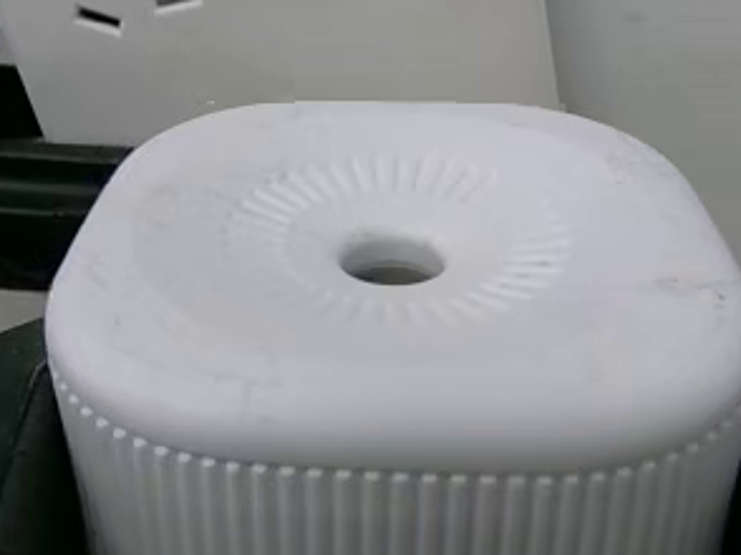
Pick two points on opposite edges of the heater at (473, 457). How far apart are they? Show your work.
Real size: about 5.0 cm
Edge pixels: (69, 450), (739, 463)
Apparent size = sqrt((739 - 69)^2 + (463 - 450)^2) = 670 px
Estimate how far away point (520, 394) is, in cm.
6.6
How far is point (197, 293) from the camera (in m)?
0.077
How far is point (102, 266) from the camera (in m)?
0.081
